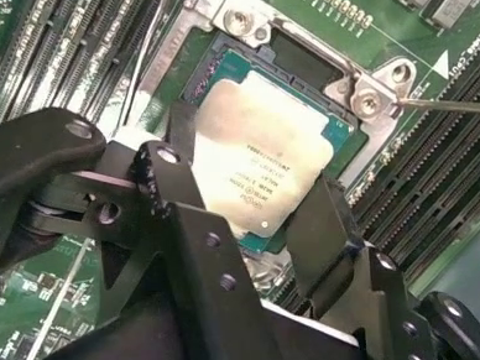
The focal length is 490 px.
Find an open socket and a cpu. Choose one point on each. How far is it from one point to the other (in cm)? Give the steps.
Open socket: pixel (314, 62), depth ≈ 14.7 cm
Cpu: pixel (260, 149), depth ≈ 14.9 cm
Offset across the image ≈ 3.1 cm
Depth offset = 14.9 − 14.7 = 0.2 cm
Total distance = √(offset across the image² + depth offset²) = √(3.1² + 0.2²) = 3.1 cm
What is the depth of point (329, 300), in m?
0.119
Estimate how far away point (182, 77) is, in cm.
14.8
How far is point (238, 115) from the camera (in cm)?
14.5
